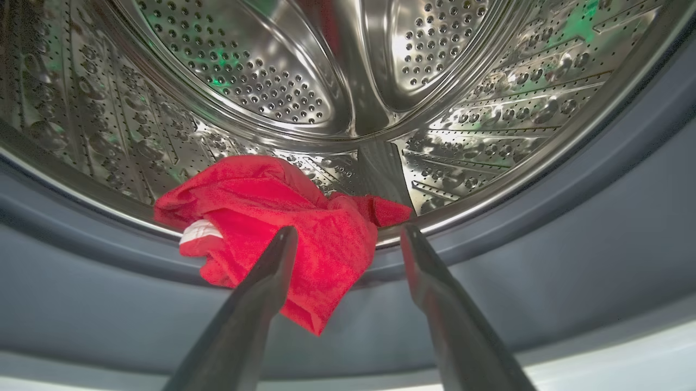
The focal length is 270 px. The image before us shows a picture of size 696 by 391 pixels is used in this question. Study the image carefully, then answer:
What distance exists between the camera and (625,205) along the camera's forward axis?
0.325 feet

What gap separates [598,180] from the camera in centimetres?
11.0

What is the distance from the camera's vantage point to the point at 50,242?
135 millimetres

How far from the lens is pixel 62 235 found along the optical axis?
0.14 meters

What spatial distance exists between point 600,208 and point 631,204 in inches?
0.42

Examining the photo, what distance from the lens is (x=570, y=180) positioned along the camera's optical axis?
0.12 metres

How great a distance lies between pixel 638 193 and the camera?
0.315ft

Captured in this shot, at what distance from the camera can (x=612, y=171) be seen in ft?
0.35

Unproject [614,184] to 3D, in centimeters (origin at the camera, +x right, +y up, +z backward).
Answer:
(10.9, 0.9, -10.5)

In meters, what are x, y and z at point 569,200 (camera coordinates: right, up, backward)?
(0.101, 0.003, -0.119)

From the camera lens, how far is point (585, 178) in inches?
4.51

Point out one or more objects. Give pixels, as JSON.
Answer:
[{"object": "white label", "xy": [200, 231]}]
